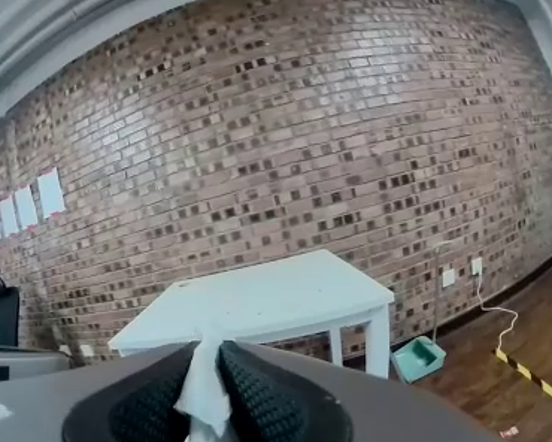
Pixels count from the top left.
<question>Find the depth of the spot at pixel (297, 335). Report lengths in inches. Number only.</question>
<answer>22</answer>
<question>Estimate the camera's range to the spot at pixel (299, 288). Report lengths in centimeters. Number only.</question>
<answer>70</answer>
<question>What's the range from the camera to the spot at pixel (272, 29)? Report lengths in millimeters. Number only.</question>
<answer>1081</answer>
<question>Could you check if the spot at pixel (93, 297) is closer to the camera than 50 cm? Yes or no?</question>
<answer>no</answer>
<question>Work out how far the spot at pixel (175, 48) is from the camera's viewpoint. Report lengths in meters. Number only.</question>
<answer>1.03</answer>
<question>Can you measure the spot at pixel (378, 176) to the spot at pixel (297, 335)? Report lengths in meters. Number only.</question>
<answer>0.92</answer>
